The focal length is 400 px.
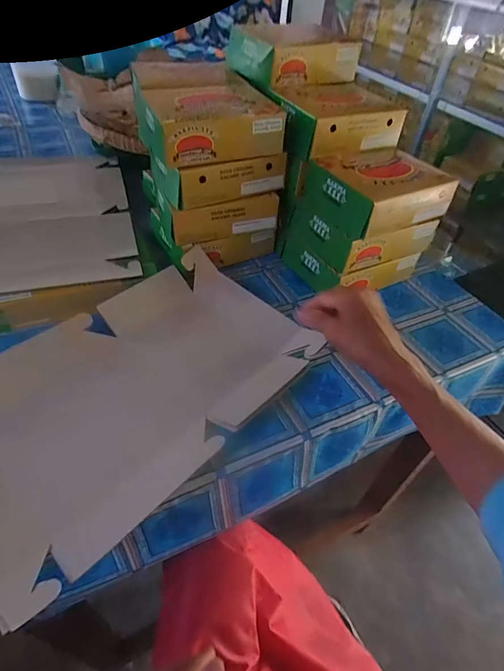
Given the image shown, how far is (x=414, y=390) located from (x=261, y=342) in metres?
0.233

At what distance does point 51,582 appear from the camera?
0.296 m

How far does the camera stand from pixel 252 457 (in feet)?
1.312

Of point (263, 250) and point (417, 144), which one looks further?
point (417, 144)

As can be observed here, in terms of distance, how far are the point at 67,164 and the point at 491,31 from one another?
1153 millimetres

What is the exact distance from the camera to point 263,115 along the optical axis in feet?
1.594

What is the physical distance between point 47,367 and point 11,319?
0.085 meters

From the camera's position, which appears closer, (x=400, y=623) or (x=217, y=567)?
(x=217, y=567)

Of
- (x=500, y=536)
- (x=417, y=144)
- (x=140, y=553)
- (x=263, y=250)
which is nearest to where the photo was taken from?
(x=500, y=536)

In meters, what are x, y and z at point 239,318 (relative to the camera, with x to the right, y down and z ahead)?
(-0.018, -0.024, 0.559)

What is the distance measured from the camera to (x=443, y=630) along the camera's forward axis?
912mm

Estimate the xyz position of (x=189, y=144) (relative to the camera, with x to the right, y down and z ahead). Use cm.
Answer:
(-7.4, -22.6, 47.1)

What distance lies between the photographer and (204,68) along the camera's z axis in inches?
24.42

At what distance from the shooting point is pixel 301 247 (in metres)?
0.584

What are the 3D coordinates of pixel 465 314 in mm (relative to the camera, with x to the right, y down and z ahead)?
(304, -29, 569)

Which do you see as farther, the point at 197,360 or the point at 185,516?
the point at 197,360

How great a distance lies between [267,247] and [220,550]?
0.424 metres

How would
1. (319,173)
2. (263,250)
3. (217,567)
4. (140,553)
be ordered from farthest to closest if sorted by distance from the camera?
(263,250) > (319,173) > (217,567) > (140,553)

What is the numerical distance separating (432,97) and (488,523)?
3.440ft

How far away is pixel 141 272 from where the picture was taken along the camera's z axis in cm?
53.9

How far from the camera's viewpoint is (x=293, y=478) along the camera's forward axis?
45.0cm

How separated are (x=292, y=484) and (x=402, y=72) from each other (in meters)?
1.524

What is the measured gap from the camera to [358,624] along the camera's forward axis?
888 millimetres
